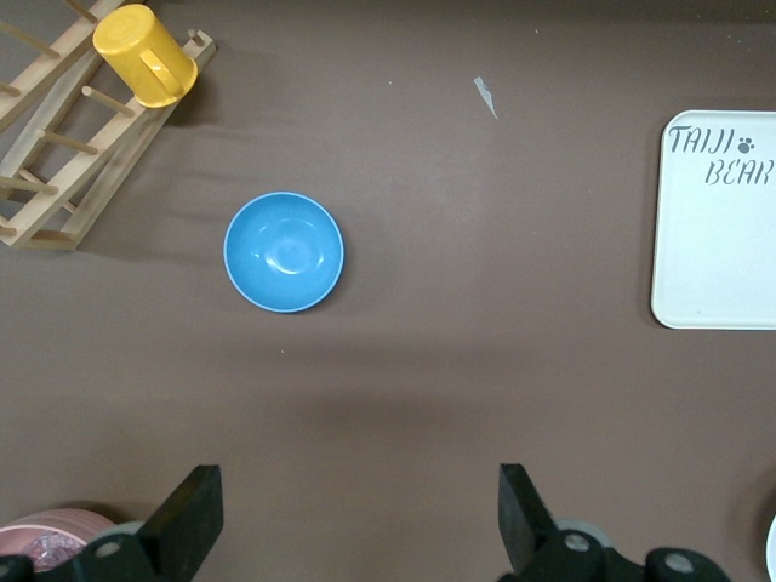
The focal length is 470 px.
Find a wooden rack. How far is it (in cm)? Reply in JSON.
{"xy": [61, 73], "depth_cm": 51.6}
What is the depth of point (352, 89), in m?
0.560
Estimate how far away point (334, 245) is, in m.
0.551
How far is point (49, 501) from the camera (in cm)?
60.6
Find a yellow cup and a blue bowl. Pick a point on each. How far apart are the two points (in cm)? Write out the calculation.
Yellow cup: pixel (130, 39), depth: about 44.0 cm
Blue bowl: pixel (284, 249), depth: about 56.3 cm
Gap in the image plane: about 22.1 cm
Depth gap = 56.3 - 44.0 = 12.3 cm
Distance = sqrt(gap in the image plane^2 + depth gap^2) = sqrt(22.1^2 + 12.3^2) = 25.3 cm
